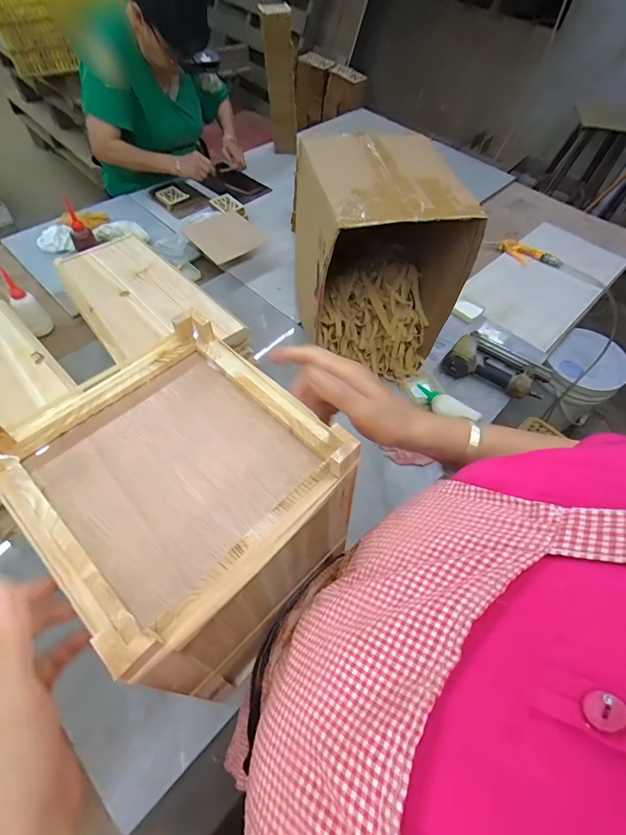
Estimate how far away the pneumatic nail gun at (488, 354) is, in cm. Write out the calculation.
Opposite edges: (451, 347), (541, 397)
True size ≈ 24.3 cm
Size in the image = √((541 - 451)² + (397 - 347)²) = 103 px
Focal length ≈ 390 px
Distance = focal length · true size / size in the image = 390 · 24.3 / 103 = 92.0 cm
